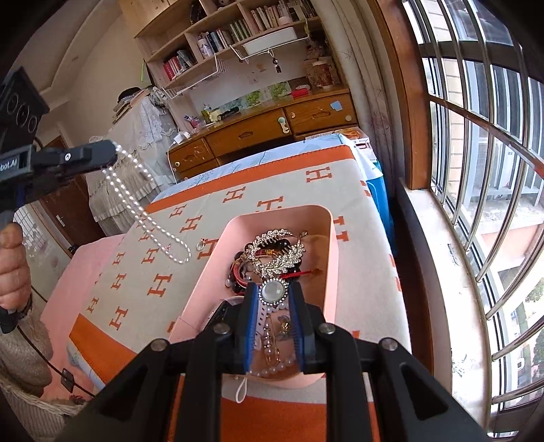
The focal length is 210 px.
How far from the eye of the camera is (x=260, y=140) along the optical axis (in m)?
1.035

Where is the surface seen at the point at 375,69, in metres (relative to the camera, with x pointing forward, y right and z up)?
(0.586, 0.434, 0.693)

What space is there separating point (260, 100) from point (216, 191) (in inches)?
49.09

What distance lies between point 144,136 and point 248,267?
151.1 cm

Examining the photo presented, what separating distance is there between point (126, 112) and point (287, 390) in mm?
1964

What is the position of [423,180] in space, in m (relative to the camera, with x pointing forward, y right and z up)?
(0.682, 0.631, 0.224)

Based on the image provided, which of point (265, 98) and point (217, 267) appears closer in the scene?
point (217, 267)

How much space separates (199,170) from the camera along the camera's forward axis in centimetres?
124.3

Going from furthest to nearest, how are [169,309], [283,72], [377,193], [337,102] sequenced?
[283,72]
[337,102]
[377,193]
[169,309]

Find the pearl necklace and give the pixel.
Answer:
[139, 210]

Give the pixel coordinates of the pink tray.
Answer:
(326,272)

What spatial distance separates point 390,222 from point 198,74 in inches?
62.62

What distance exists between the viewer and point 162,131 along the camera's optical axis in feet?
4.043

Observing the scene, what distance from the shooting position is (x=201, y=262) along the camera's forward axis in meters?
0.294

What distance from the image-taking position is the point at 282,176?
39.7 centimetres

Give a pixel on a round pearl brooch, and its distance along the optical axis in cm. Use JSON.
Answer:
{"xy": [273, 293], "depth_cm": 11.7}

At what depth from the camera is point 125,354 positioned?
206 mm

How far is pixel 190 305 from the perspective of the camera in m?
0.179

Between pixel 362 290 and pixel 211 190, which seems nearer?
pixel 362 290

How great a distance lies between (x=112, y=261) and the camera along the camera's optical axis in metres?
0.450
